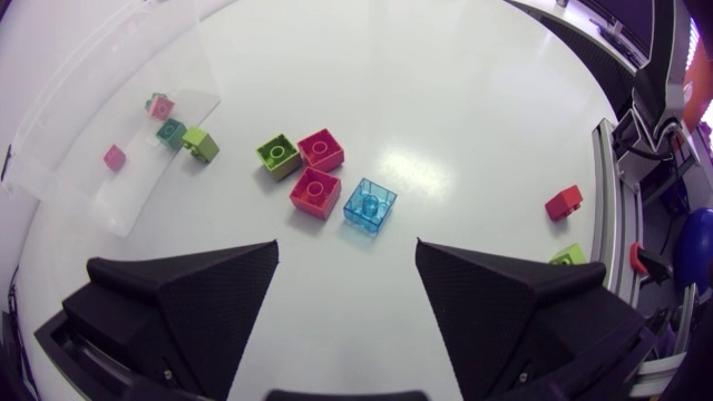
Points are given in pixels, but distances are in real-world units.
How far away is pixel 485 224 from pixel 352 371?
16.8 cm

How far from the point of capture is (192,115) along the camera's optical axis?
26.3 centimetres

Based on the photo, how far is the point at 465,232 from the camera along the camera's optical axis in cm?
20.1

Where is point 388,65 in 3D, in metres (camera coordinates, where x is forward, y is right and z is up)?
(0.317, 0.058, 0.160)

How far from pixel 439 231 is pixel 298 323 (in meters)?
0.139

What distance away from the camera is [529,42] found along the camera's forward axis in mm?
377

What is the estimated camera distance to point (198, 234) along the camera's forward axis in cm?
21.1

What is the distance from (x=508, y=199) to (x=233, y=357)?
0.251 m

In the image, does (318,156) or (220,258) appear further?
(318,156)

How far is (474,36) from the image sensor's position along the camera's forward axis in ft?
1.213

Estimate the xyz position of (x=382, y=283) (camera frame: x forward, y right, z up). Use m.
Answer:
(0.185, 0.029, -0.080)

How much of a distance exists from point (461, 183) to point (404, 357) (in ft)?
0.534

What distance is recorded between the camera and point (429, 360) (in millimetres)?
151

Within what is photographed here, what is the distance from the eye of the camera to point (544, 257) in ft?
0.590

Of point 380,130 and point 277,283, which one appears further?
point 380,130

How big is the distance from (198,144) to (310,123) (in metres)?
0.122

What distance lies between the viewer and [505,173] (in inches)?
8.95

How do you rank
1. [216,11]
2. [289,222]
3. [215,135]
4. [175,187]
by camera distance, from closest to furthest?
[289,222]
[175,187]
[215,135]
[216,11]

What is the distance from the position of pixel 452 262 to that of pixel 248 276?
0.069 metres

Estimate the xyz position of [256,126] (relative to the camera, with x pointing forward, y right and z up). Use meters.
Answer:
(0.272, -0.102, 0.063)

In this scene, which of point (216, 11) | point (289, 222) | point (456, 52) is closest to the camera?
point (289, 222)

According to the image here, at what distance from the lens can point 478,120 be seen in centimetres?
26.3
